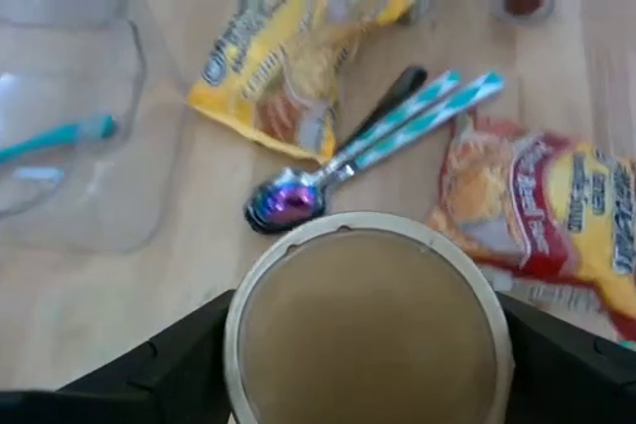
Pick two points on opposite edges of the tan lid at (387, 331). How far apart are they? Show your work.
Actual size ≈ 5.9 cm
Opposite edges: (225, 331), (508, 331)
Apparent size = 508 - 225 = 283 px
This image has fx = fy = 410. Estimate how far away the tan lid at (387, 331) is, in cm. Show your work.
Distance = focal length × actual size / apparent size = 410 × 5.9 / 283 = 8.5 cm
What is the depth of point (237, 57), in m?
0.271
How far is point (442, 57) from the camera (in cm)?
30.3
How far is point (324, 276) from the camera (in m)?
0.088
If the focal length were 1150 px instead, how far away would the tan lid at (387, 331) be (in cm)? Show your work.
Distance = focal length × actual size / apparent size = 1150 × 5.9 / 283 = 24.0 cm
